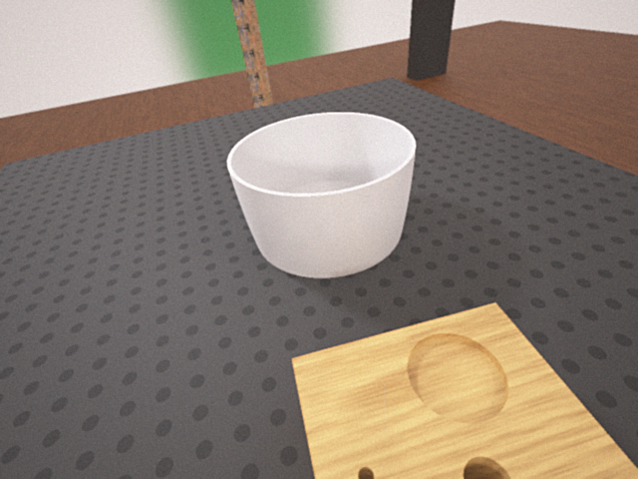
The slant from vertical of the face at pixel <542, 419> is 90 deg.
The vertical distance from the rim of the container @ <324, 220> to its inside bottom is 6.0 centimeters.
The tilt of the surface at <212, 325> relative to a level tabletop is 0 deg.
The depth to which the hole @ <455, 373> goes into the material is 0.4 centimeters.
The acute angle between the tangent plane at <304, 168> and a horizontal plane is 85 deg.
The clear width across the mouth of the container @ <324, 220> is 12.2 centimeters.
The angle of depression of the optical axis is 39 deg.
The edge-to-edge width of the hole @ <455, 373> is 3.6 centimeters.
